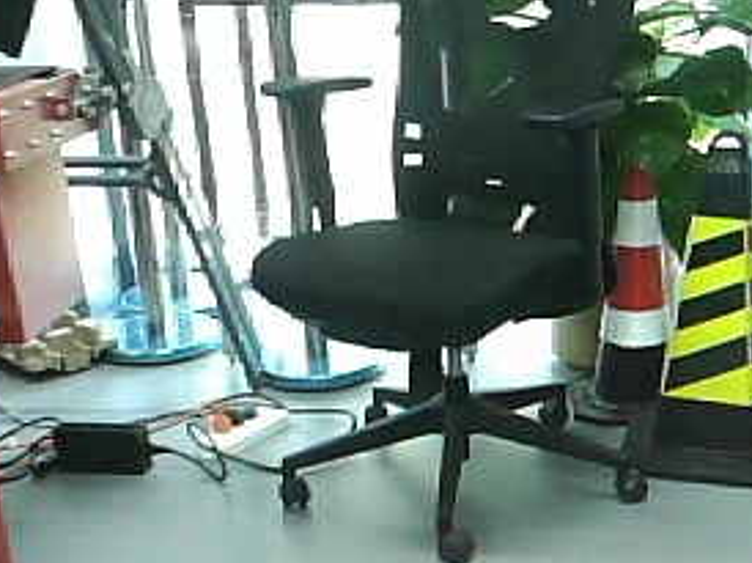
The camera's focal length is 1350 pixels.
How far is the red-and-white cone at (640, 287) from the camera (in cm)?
268.8
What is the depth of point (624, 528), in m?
2.27
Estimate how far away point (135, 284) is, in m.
3.34
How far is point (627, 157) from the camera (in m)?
2.53
